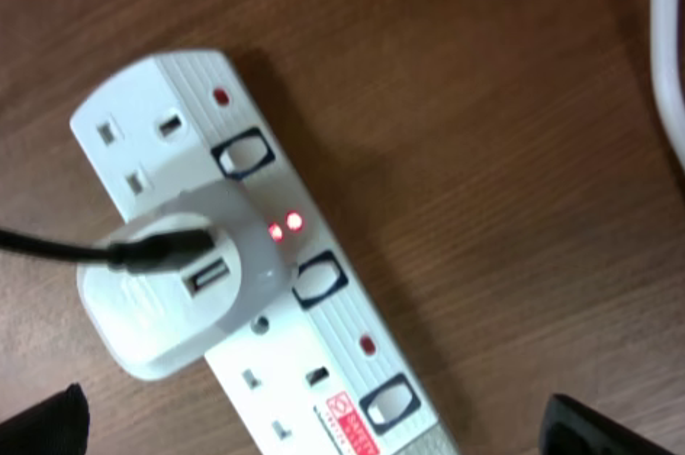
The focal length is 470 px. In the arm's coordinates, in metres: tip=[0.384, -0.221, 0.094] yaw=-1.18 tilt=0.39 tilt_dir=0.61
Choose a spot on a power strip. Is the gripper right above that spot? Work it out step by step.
Power strip: pixel (311, 368)
Going straight down, the gripper lands at: (334, 328)
Error right in the picture ≈ -0.009 m
Error up in the picture ≈ -0.016 m
Picture right, in the arm's axes = (cos(yaw), sin(yaw)) = (cos(-1.18), sin(-1.18)) = (0.381, -0.925)
Picture up, in the arm's axes = (-sin(yaw), cos(yaw)) = (0.925, 0.381)
Move = error right × picture right + error up × picture up = -0.009 × (0.381, -0.925) + (-0.016) × (0.925, 0.381) = (-0.018, 0.002) m
Goal = tip + move = (0.384, -0.221) + (-0.018, 0.002) = (0.366, -0.219) m
Distance to move = √((-0.018)² + 0.002²) = 0.018 m
Lined up (within 0.02 m)? 0.018 < 0.02, so yes
